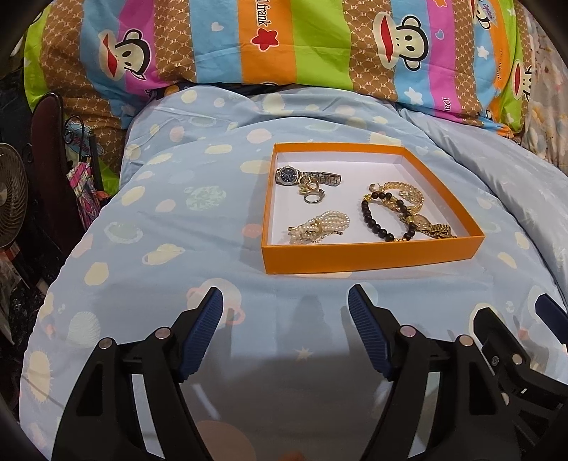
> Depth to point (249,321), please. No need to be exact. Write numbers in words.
One hundred thirty-eight millimetres
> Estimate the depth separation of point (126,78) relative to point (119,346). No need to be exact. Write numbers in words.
Two hundred seventy-one millimetres
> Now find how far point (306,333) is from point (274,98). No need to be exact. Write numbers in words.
Five hundred twenty-eight millimetres
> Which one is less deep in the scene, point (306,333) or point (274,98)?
Point (306,333)
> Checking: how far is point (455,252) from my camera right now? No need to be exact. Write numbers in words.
One hundred forty-nine millimetres
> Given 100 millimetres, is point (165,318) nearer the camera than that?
No
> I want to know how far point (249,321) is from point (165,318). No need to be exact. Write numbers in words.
Sixty-six millimetres
